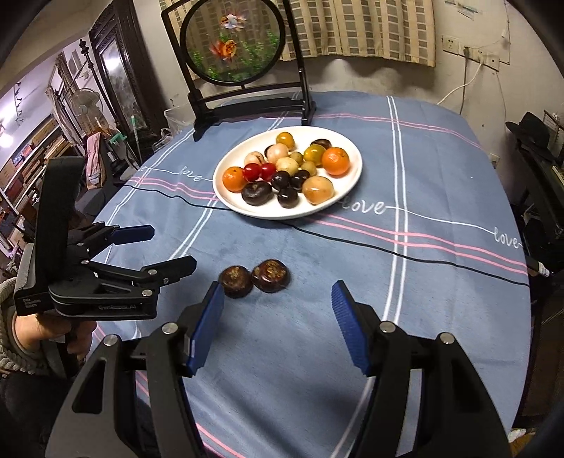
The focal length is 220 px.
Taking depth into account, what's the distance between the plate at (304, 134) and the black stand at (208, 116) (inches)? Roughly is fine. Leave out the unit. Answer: 15
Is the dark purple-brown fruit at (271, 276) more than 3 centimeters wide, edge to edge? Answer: Yes
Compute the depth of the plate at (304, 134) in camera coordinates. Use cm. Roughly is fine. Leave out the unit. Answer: 42
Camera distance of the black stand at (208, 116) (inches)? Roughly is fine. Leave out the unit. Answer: 24
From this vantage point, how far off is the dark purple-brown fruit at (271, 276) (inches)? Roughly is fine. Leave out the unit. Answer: 10
